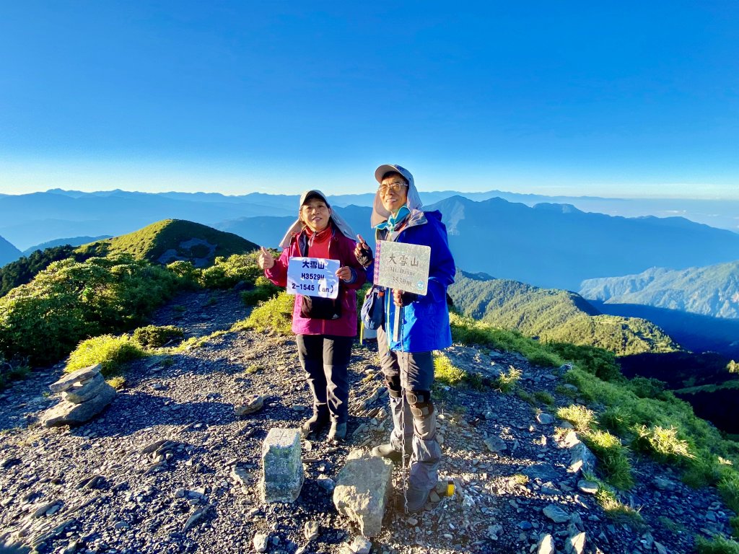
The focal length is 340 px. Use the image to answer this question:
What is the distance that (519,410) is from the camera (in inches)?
237

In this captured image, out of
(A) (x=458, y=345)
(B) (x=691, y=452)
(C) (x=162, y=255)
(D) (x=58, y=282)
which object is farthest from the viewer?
(C) (x=162, y=255)

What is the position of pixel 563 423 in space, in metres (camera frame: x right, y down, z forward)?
(3.24, 2.46, 5.67)

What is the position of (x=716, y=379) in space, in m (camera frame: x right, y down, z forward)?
(67.02, 19.83, 65.38)

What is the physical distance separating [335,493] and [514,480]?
2.26 meters

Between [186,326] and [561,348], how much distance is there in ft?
48.4

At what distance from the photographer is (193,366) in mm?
7949

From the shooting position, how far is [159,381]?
7211 mm

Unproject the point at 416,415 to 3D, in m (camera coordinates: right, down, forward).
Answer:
(0.51, 1.50, 3.68)

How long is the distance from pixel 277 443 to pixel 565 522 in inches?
128

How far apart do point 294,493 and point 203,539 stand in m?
0.95

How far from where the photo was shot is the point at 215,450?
480 cm

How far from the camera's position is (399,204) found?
12.3ft

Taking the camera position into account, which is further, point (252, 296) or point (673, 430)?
point (252, 296)

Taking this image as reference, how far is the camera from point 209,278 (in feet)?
55.1

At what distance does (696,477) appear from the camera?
15.7 ft

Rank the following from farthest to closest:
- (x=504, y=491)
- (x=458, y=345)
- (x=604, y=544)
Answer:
(x=458, y=345) → (x=504, y=491) → (x=604, y=544)

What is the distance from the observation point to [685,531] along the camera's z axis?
3902mm

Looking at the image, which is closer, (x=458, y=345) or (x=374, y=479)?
(x=374, y=479)

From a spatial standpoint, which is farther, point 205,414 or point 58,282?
point 58,282

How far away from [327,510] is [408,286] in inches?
106

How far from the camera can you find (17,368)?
841 centimetres

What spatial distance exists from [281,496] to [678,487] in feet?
17.5
